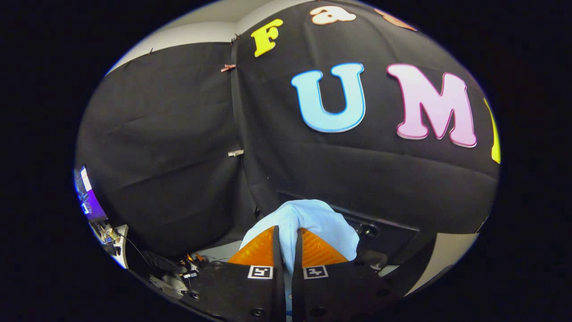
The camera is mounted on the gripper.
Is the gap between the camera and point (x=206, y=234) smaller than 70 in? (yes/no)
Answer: yes
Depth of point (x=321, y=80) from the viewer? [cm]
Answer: 49.4 cm
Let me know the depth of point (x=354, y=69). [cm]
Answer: 38.6 cm
